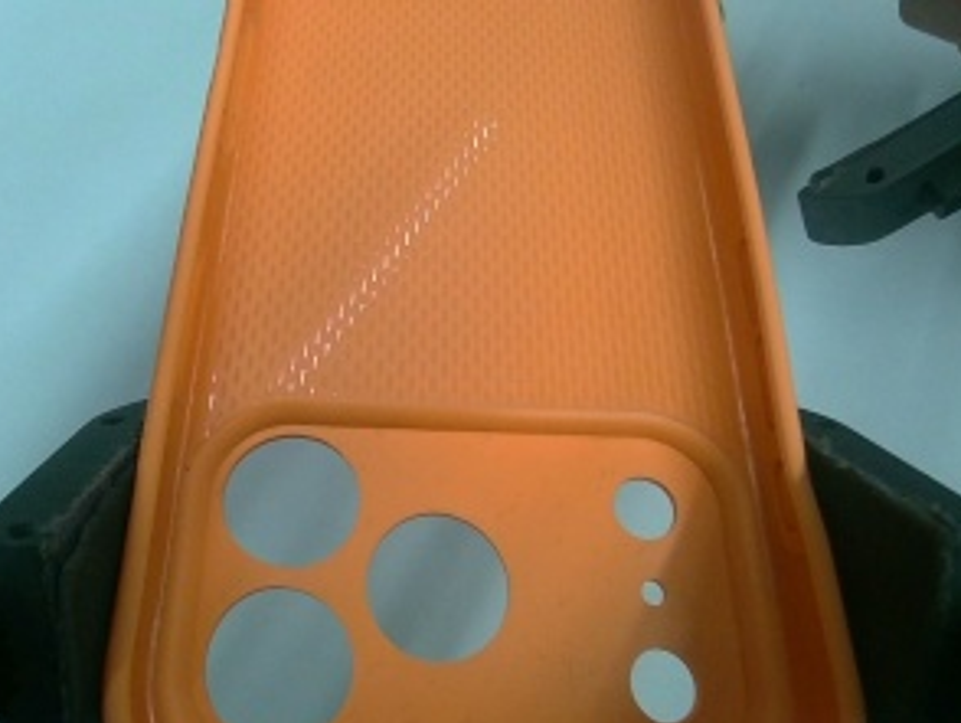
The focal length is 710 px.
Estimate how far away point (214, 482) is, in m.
0.085
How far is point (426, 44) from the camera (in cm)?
12.0
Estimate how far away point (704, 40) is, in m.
0.116
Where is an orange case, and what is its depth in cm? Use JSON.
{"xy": [475, 302], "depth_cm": 9.5}
